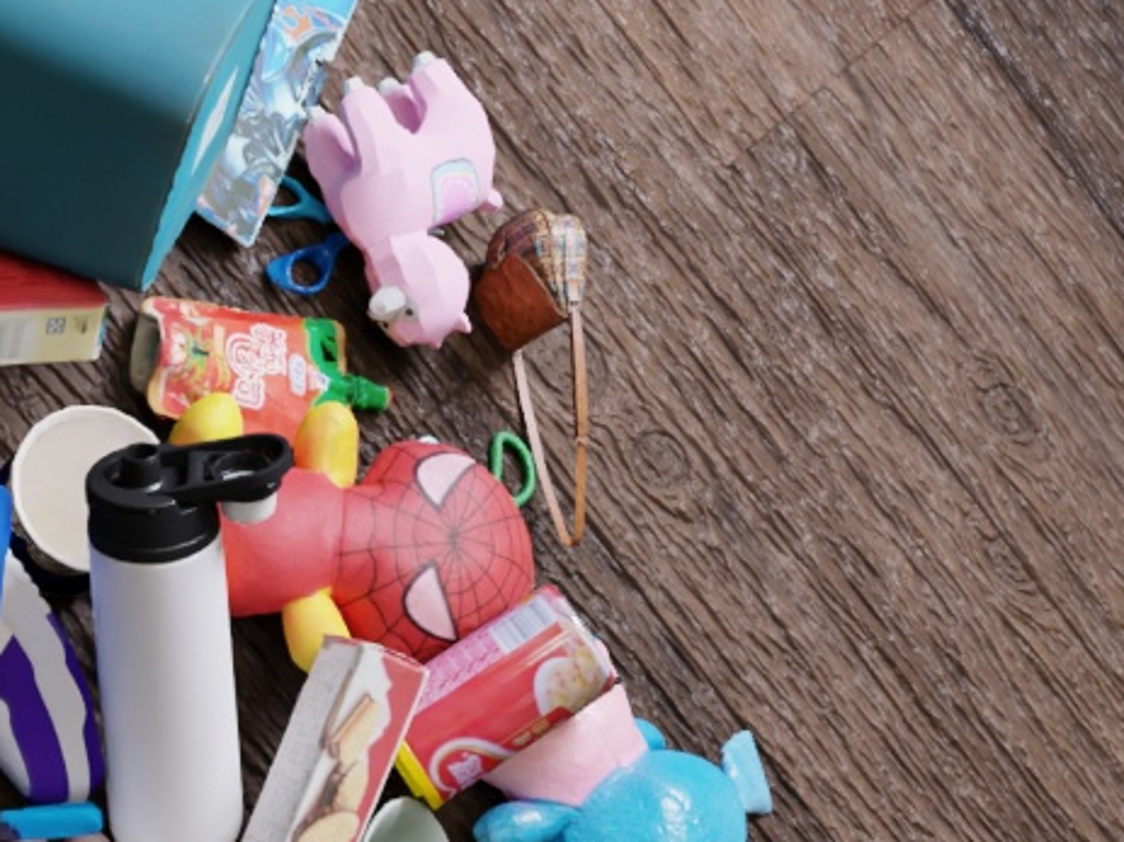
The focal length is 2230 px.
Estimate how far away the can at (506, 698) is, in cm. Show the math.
Edge pixels: (394, 768), (592, 632)
Actual size: about 12.7 cm
Size in pixels = sqrt((592 - 394)^2 + (768 - 632)^2) = 240 px
Distance from the camera = focal length * actual size / size in pixels = 2230 * 12.7 / 240 = 118.0 cm
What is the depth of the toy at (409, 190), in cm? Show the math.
Edge pixels: (349, 78), (454, 335)
Actual size: about 16.0 cm
Size in pixels = sqrt((454 - 349)^2 + (335 - 78)^2) = 278 px
Distance from the camera = focal length * actual size / size in pixels = 2230 * 16.0 / 278 = 128.3 cm
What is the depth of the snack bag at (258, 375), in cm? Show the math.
Edge pixels: (128, 358), (388, 391)
Actual size: about 14.7 cm
Size in pixels = sqrt((388 - 128)^2 + (391 - 358)^2) = 262 px
Distance from the camera = focal length * actual size / size in pixels = 2230 * 14.7 / 262 = 125.1 cm
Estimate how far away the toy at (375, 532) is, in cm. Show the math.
Edge pixels: (172, 432), (534, 589)
Actual size: about 21.3 cm
Size in pixels = sqrt((534 - 172)^2 + (589 - 432)^2) = 395 px
Distance from the camera = focal length * actual size / size in pixels = 2230 * 21.3 / 395 = 120.3 cm
